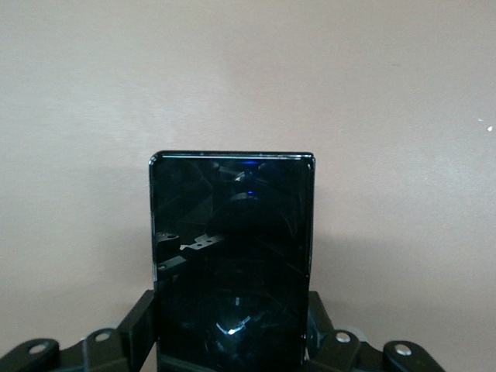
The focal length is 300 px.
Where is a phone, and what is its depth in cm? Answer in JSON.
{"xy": [233, 212], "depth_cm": 13.2}
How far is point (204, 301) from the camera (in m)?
0.138
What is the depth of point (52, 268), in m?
0.181
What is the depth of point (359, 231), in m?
0.202
